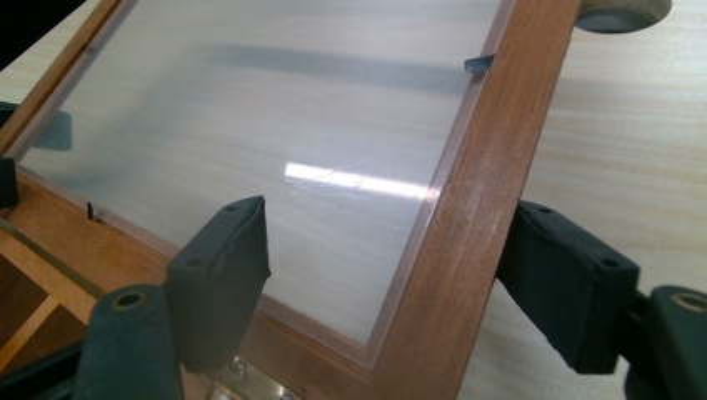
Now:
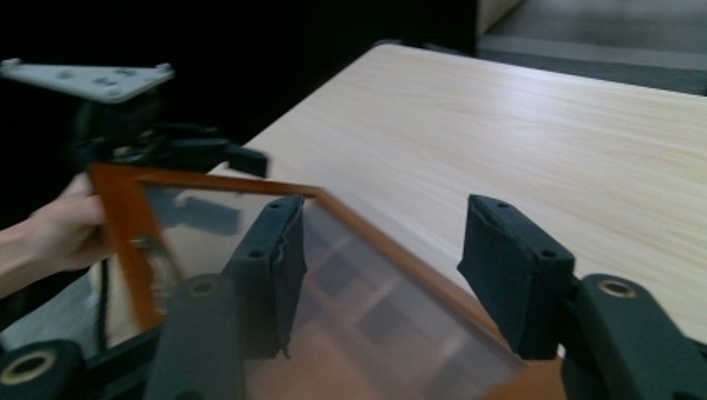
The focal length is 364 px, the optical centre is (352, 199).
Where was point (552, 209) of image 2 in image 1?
[353, 126]
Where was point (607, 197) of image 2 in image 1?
[428, 89]
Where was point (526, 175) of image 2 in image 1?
[315, 86]
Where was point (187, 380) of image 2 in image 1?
on the gripper
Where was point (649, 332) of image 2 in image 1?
on the gripper
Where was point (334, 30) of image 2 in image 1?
out of view
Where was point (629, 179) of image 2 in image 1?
[453, 56]
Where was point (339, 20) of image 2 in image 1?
out of view
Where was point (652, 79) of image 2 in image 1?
out of view
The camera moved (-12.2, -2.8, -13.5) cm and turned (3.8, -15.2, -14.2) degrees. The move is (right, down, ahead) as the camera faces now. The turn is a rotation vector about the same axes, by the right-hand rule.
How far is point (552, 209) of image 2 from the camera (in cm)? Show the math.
Same point in image 1: (353, 126)
Lens distortion: small
Corrected for the turn = (353, 126) rotated by (-3.8, 15.2, 14.2) degrees = (466, 163)
Disparity in x = 466 − 552 = -86 px
Pixels from centre = 466 − 352 = 114 px
Depth = (focal length × move right − pixels from centre × move ahead) / disparity = (364 × (-12.2) − 114 × (-13.5)) / (-86) = (-4440.8 − (-1539)) / (-86) = -2901.8 / (-86) = 33.7 cm
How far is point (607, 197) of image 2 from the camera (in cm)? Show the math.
Same point in image 1: (428, 89)
Lens distortion: small
Corrected for the turn = (428, 89) rotated by (-3.8, 15.2, 14.2) degrees = (559, 141)
Disparity in y = 141 − 197 = -56 px
Pixels from centre = 141 − 199 = -58 px
Depth = (focal length × move down − pixels from centre × move ahead) / disparity = (364 × (-2.8) − (-58) × (-13.5)) / (-56) = (-1019.2 − 783) / (-56) = -1802.2 / (-56) = 32.2 cm
